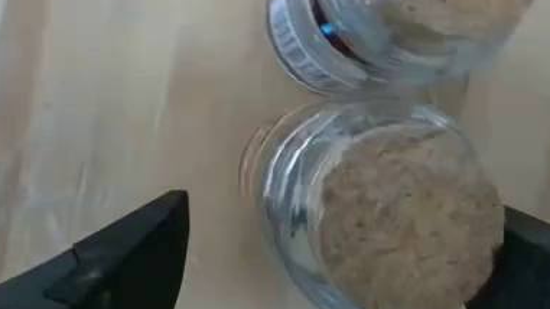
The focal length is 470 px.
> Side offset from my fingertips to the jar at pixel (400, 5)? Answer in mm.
11 mm right
